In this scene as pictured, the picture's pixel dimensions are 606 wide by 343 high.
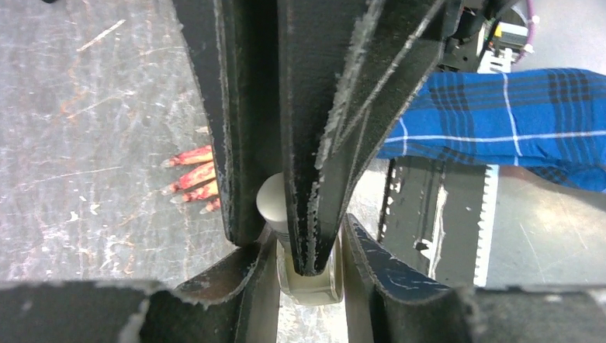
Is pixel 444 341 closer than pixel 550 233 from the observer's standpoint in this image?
Yes

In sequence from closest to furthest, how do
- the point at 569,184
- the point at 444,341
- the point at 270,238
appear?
1. the point at 444,341
2. the point at 270,238
3. the point at 569,184

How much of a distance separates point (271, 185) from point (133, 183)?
36.6 centimetres

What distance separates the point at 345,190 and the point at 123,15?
1.581 ft

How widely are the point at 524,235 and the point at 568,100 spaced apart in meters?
0.159

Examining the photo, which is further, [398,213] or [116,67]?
[116,67]

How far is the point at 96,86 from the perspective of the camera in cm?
42.7

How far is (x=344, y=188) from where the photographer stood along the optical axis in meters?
0.083

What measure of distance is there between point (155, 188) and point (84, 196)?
0.082 metres

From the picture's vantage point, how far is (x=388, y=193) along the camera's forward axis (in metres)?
0.398

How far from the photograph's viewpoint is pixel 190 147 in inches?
16.18

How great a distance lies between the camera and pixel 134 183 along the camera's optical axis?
1.324 ft

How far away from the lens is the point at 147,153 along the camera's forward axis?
41.0 cm

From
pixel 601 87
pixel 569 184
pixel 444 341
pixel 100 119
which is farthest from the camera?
pixel 100 119

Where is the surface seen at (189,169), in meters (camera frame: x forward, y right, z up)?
(0.406, -0.134, 0.002)

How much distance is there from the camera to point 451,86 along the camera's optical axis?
376 mm

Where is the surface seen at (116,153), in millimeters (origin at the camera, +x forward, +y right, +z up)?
(411, -224, 22)

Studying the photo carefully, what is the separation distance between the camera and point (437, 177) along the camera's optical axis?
1.307 feet

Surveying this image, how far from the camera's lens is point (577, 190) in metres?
0.393

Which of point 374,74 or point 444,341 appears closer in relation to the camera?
point 444,341

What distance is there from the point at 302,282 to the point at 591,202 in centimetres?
44.8

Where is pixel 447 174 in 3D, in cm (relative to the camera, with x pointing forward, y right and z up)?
(39.7, 17.5, -0.4)

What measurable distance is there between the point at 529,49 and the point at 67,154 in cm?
59.3
